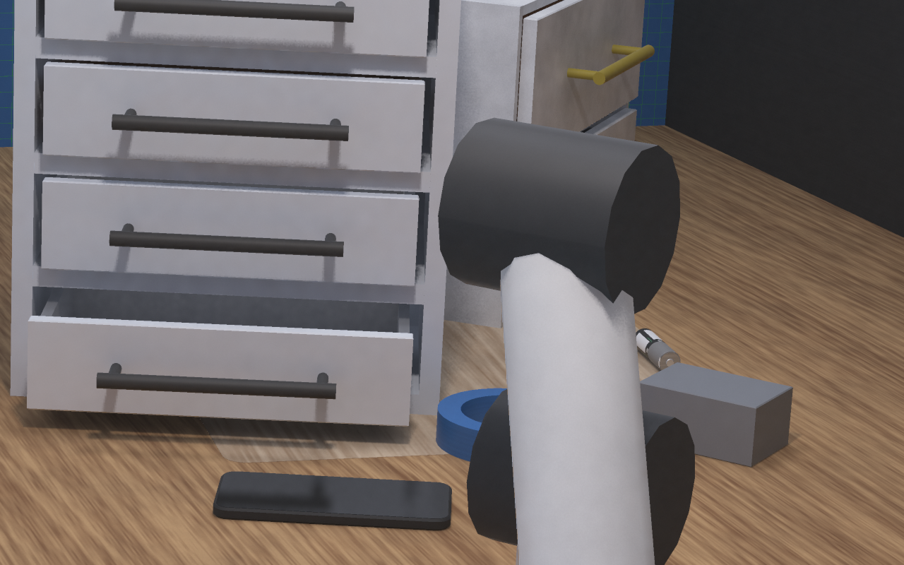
Subtracting the depth of the phone @ (x=333, y=501) from that of the battery @ (x=655, y=349) gives 0.36 m.
Subtracting the depth of point (x=557, y=268) from that of point (x=741, y=344) gives 0.83 m.
Subtracting the depth of point (x=549, y=523) from that of point (x=756, y=421) gives 0.55 m.
